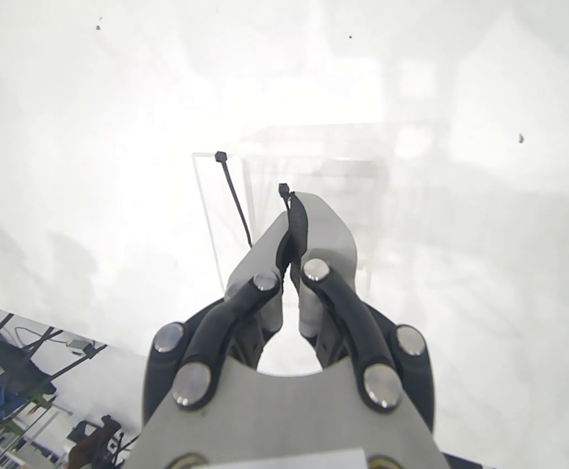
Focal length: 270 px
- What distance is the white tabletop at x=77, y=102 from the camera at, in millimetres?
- Looks like 184 mm.
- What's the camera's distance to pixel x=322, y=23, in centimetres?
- It's about 11.0 cm away.
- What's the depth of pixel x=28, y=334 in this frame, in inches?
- Around 115.8 in.
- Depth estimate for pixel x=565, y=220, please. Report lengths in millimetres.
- It's 117 mm away.
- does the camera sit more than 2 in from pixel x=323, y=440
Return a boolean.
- True
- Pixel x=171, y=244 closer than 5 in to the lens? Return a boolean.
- False
